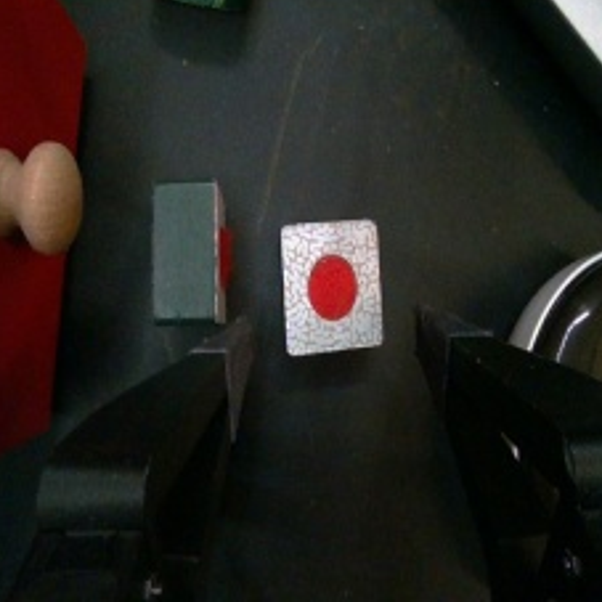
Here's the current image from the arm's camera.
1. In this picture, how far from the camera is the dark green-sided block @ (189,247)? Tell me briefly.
14.3 centimeters from the camera.
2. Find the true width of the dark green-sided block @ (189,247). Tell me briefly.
About 2.2 centimeters across.
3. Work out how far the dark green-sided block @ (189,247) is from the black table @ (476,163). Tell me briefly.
~13.0 centimeters
